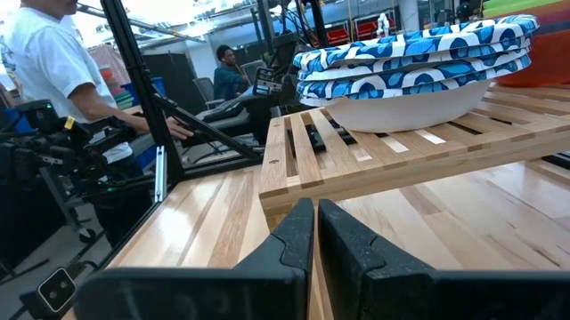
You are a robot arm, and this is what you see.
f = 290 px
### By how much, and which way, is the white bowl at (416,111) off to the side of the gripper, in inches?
Right 3.2 in

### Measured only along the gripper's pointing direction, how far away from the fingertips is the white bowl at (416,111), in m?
0.116 m

